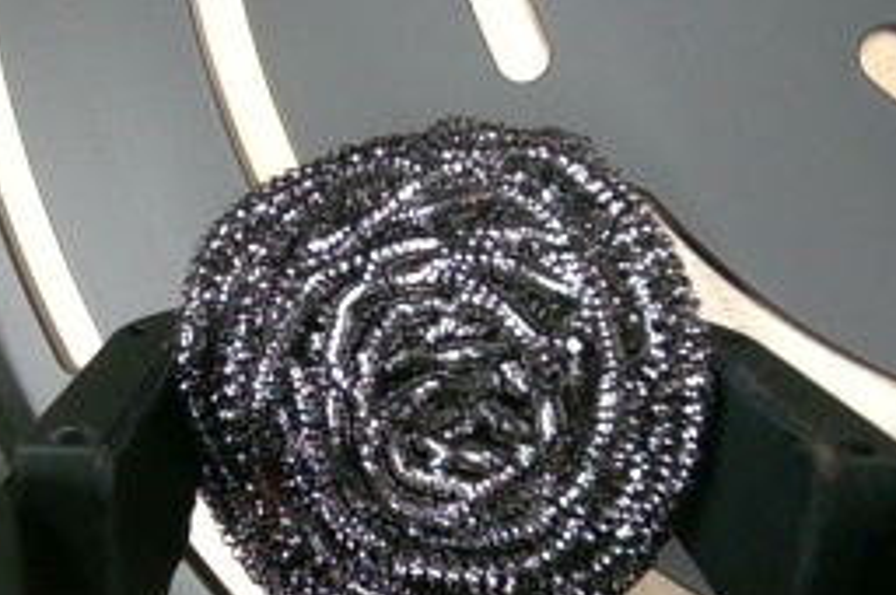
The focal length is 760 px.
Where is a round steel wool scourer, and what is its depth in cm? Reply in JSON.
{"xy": [446, 372], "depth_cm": 6.2}
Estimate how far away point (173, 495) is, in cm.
7.9
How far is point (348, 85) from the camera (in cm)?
11.5
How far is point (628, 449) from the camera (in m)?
0.063
